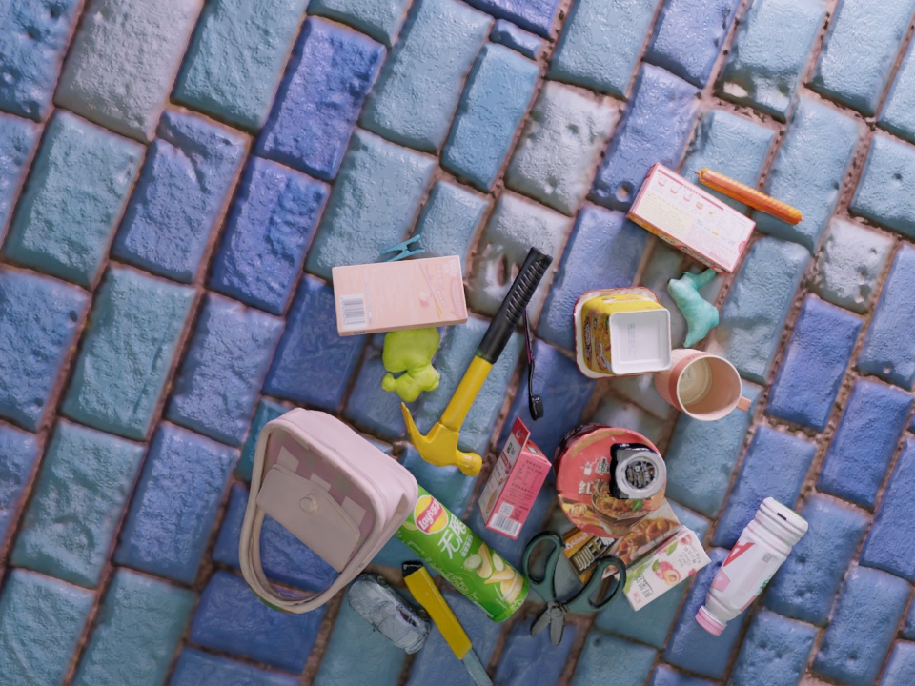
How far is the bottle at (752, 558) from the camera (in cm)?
118.3
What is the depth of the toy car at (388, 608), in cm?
111.8
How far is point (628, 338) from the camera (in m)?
1.029
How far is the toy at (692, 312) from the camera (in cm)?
114.6
